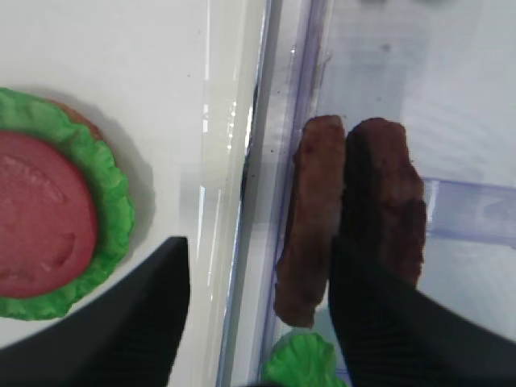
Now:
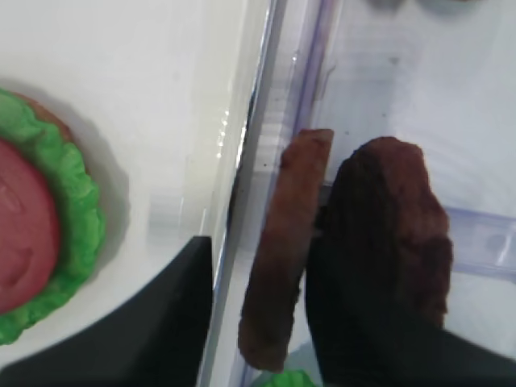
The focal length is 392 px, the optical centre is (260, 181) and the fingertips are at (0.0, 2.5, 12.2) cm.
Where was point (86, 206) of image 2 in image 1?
[118, 195]
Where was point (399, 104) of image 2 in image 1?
[396, 87]
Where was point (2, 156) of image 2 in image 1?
[43, 154]
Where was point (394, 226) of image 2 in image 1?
[378, 194]
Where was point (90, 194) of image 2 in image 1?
[120, 184]
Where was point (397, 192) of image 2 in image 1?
[381, 164]
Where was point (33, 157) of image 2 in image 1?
[70, 155]
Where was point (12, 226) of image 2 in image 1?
[56, 215]
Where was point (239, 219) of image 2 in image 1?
[252, 200]
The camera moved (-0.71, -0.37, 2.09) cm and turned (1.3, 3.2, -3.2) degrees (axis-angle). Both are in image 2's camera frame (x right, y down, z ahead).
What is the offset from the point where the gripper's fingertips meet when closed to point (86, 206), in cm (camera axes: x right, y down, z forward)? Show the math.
Match in image 1: (118, 195)
Lens distortion: small
With the camera's turn undone = (118, 195) rotated by (-1.3, -3.2, 3.2) degrees = (92, 196)
Parallax in y = 196 - 206 = -10 px
Pixels from centre = 196 - 181 = 15 px
Depth = (focal length · move down - pixels from centre · move ahead) / parallax = (392 · (-0.37) - 15 · 2.09) / (-10) = (-145.04 - 31.35) / (-10) = -176.39 / (-10) = 17.6 cm
Right of the camera = (x - centre x) · depth / focal length = (86 - 260) · 17.6 / 392 = -7.8 cm
Down from the camera = (y - centre y) · depth / focal length = (206 - 181) · 17.6 / 392 = 1.1 cm
From the fingertips = (right, down, depth) - fingertips = (-7.8, 1.1, 17.6) - (0.0, 2.5, 12.2) = (-7.8, -1.4, 5.4) cm
Between the fingers? no
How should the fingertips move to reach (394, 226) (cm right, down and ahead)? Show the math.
Match in image 1: (378, 194)
Lens distortion: small
With the camera's turn undone = (378, 194) rotated by (-1.3, -3.2, 3.2) degrees = (353, 209)
Parallax in x = 353 - 394 = -41 px
Pixels from centre = 353 - 260 = 93 px
Depth = (focal length · move right - pixels from centre · move ahead) / parallax = (392 · (-0.71) - 93 · 2.09) / (-41) = (-278.32 - 194.37) / (-41) = -472.69 / (-41) = 11.5 cm
Right of the camera = (x - centre x) · depth / focal length = (394 - 260) · 11.5 / 392 = 3.9 cm
Down from the camera = (y - centre y) · depth / focal length = (226 - 181) · 11.5 / 392 = 1.3 cm
From the fingertips = (right, down, depth) - fingertips = (3.9, 1.3, 11.5) - (0.0, 2.5, 12.2) = (3.9, -1.2, -0.7) cm
Between the fingers? maybe
